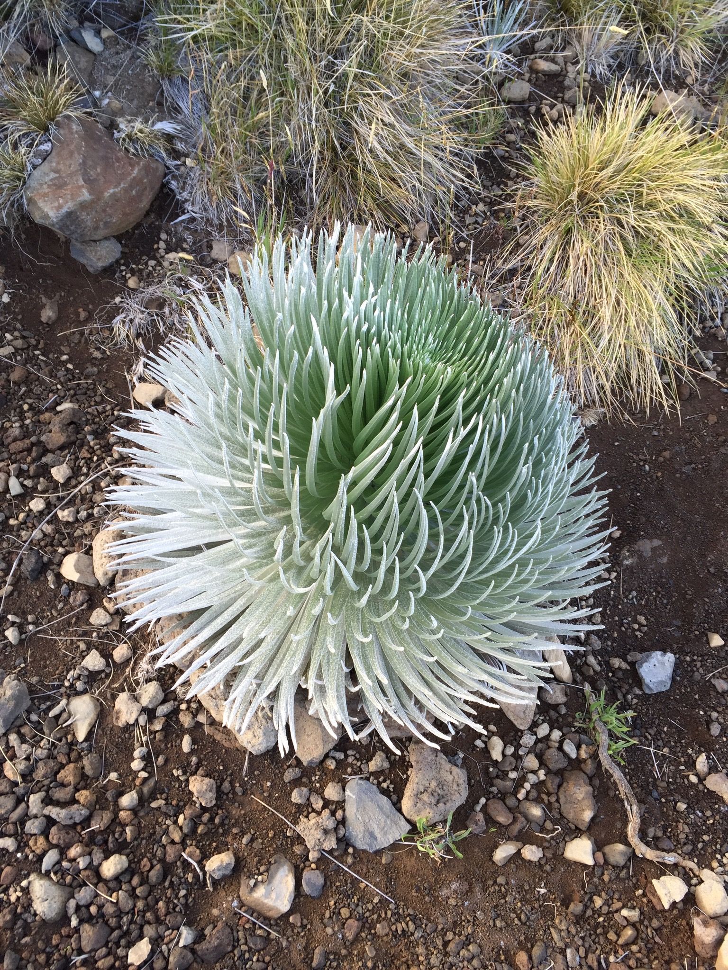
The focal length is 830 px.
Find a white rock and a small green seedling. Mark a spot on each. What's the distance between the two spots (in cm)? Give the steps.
White rock: pixel (271, 891), depth: about 76.3 cm
Small green seedling: pixel (609, 722), depth: about 90.0 cm
Offset in the image plane: about 36.8 cm
Depth offset = 90.0 - 76.3 = 13.7 cm
Distance = sqrt(offset in the image plane^2 + depth offset^2) = sqrt(36.8^2 + 13.7^2) = 39.3 cm
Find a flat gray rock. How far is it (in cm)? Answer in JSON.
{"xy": [371, 817], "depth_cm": 81.3}
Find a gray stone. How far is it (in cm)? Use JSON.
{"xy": [90, 184], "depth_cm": 111.5}
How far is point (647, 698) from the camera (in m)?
0.96
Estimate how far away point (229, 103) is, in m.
1.23
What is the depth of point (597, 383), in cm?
130.0
